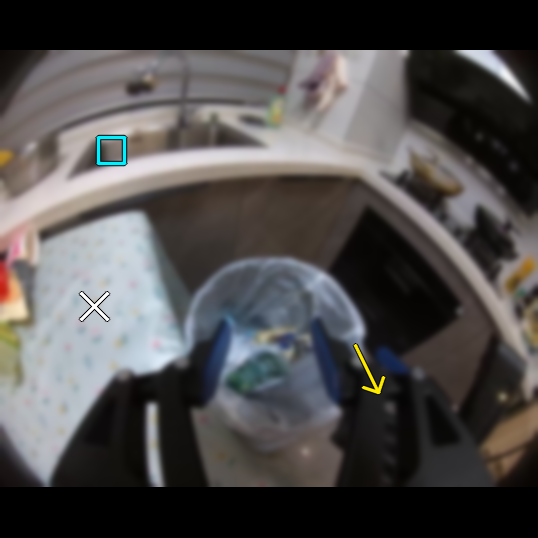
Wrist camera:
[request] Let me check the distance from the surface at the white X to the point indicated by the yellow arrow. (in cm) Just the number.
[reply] 31
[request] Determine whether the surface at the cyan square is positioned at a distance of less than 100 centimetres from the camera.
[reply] yes
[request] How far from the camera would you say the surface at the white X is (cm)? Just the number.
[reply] 20
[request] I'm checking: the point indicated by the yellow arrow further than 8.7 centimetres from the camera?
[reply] no
